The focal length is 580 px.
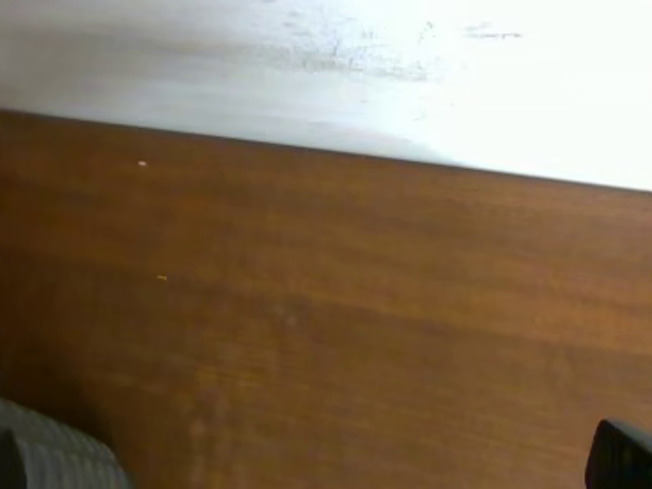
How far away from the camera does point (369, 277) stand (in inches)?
20.34

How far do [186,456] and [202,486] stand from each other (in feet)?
0.091

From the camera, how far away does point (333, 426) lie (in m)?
0.468

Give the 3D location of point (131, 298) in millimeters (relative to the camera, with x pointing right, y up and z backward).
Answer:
(-181, -50, -529)

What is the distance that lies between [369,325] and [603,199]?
0.793 ft

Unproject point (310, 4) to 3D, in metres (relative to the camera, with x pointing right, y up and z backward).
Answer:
(-0.011, 0.168, -0.404)

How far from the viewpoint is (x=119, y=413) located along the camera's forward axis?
0.488m

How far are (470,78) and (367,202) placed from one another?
0.506ft

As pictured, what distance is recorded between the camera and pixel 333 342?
0.496 meters

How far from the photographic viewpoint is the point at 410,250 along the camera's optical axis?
1.716 ft

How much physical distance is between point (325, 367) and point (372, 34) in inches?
10.54

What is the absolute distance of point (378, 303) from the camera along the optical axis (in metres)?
0.506

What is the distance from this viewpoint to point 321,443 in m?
0.464

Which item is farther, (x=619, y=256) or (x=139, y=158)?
(x=139, y=158)

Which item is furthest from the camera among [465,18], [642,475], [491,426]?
[491,426]

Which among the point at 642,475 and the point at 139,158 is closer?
the point at 642,475

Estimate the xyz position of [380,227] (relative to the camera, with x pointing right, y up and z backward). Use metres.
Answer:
(0.049, 0.016, -0.535)

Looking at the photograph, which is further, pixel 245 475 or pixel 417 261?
pixel 417 261

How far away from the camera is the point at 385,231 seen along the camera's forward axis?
53.3 centimetres

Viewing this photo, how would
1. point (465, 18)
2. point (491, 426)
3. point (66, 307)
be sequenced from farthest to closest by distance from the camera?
point (66, 307) → point (491, 426) → point (465, 18)

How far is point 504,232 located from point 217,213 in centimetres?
26.9

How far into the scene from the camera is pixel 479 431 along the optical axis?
1.497 feet

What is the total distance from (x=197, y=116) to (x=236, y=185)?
79mm
